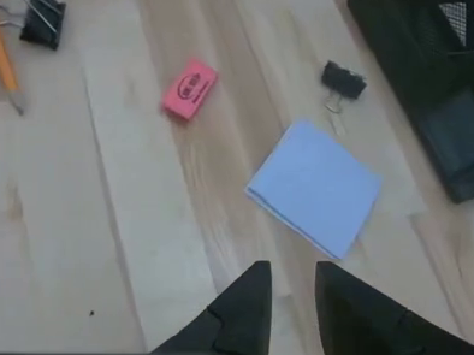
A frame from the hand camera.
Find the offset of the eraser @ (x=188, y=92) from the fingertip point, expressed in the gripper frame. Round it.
Left: 5 cm; up: 4 cm; forward: 17 cm
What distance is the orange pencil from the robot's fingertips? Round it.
21 cm
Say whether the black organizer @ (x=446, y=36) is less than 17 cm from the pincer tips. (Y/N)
N
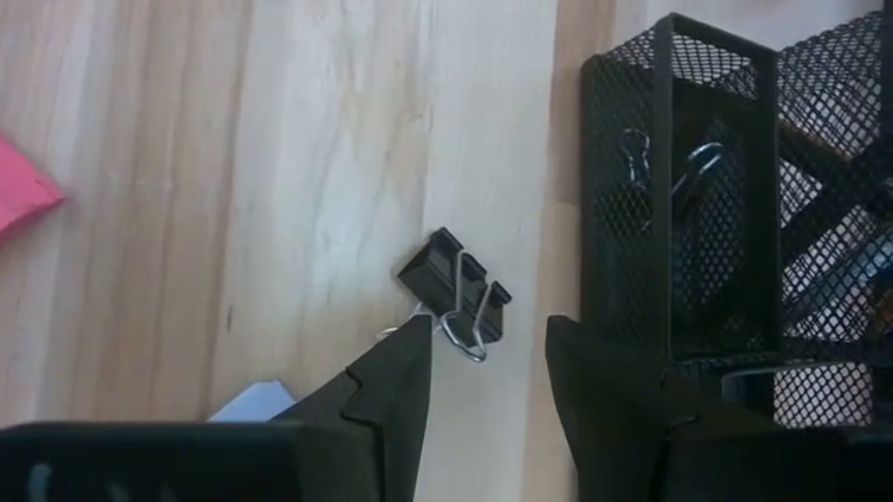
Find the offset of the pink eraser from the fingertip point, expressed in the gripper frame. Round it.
Left: 10 cm; up: 3 cm; back: 0 cm
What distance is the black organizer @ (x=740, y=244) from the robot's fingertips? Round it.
11 cm
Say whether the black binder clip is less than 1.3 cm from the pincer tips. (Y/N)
N
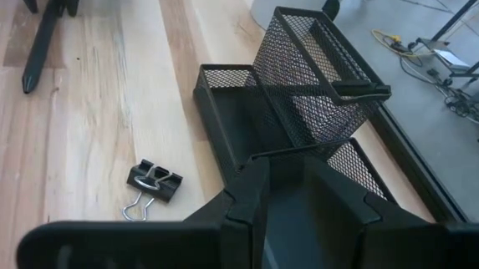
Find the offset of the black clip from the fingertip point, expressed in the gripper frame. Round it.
Left: 9 cm; down: 5 cm; forward: 6 cm
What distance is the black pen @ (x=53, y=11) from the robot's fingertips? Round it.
29 cm
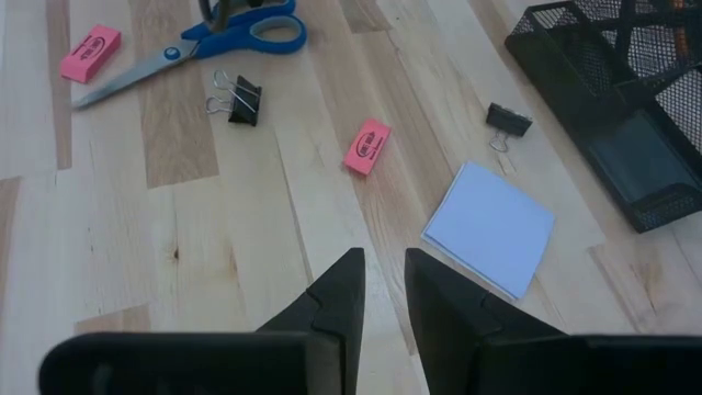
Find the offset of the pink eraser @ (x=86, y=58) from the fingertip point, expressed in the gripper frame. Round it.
Left: 20 cm; up: 6 cm; forward: 18 cm
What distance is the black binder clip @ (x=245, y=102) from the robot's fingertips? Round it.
19 cm
